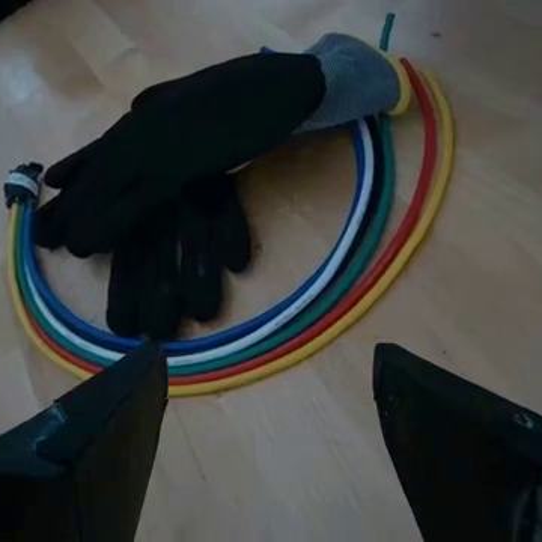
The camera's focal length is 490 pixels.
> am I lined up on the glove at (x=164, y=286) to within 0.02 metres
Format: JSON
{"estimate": false}
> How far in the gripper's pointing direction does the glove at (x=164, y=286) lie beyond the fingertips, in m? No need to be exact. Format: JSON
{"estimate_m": 0.14}
